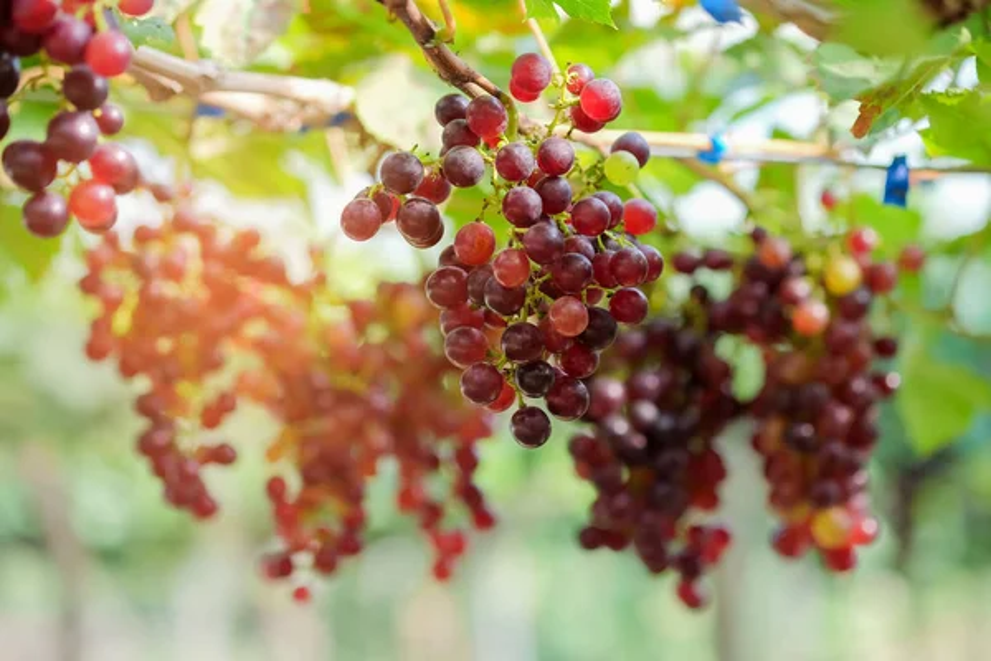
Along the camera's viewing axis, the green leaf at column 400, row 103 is 851 millimeters out.
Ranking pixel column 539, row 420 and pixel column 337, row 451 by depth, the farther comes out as pixel column 337, row 451.
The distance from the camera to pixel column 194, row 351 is 956 millimeters.
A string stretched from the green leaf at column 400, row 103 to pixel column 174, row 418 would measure 247 millimeters.
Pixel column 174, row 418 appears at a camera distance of 966 millimeters.
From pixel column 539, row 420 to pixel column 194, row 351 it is 344 millimeters.
